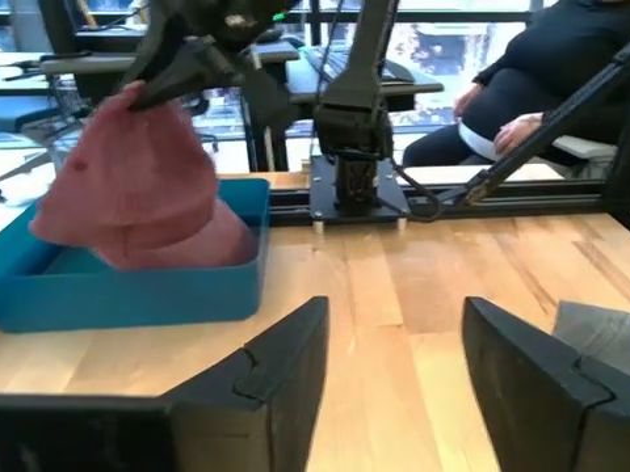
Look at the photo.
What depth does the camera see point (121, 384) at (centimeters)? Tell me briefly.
Looks like 35.2 cm.
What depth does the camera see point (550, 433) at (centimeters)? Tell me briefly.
Looks like 6.0 cm.
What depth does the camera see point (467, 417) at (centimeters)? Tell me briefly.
Looks like 30.3 cm.
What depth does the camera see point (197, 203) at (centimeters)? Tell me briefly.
Looks like 39.0 cm.
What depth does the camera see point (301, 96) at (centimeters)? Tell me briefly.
Looks like 82.3 cm.
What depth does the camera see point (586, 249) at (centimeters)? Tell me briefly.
Looks like 47.8 cm.
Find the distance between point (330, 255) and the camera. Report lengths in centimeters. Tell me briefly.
About 49.5 cm.
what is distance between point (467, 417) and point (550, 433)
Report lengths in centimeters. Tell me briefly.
Roughly 27.6 cm in a straight line.
